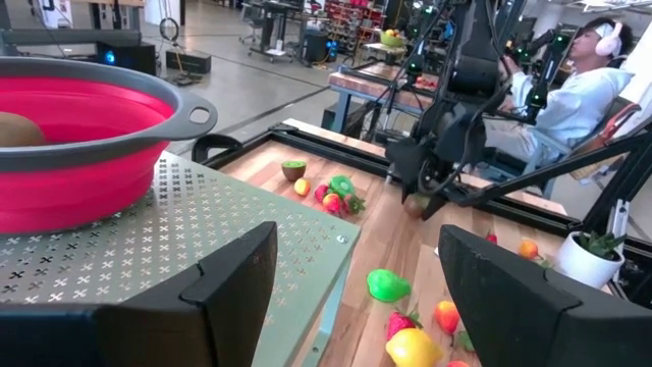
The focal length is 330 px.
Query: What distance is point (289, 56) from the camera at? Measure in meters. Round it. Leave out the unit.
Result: 5.8
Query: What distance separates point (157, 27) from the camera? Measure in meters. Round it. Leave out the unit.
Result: 4.6
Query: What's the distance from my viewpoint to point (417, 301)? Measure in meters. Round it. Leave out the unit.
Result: 0.4
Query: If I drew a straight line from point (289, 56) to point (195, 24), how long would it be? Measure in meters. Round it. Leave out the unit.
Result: 1.7
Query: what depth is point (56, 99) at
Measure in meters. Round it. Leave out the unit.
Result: 0.3
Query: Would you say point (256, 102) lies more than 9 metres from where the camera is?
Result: No
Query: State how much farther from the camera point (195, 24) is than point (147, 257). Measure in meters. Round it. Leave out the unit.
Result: 5.4
